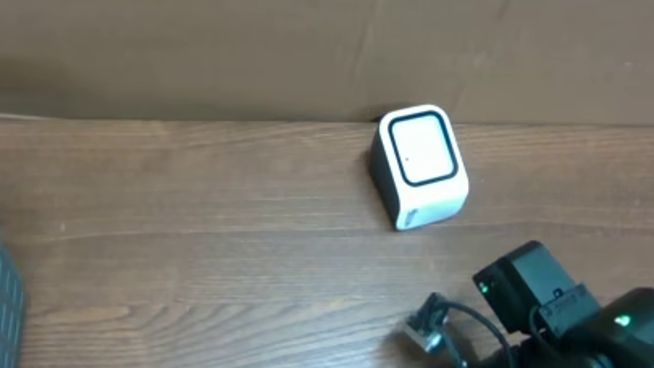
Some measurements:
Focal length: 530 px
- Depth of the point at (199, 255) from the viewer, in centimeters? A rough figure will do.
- 59 centimeters
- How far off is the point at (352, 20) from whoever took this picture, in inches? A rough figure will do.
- 23 inches
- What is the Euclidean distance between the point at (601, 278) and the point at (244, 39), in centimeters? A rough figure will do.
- 51 centimeters
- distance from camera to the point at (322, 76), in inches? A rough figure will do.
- 26 inches
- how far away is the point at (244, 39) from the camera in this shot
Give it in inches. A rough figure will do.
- 24 inches
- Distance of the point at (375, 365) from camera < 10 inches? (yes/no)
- no
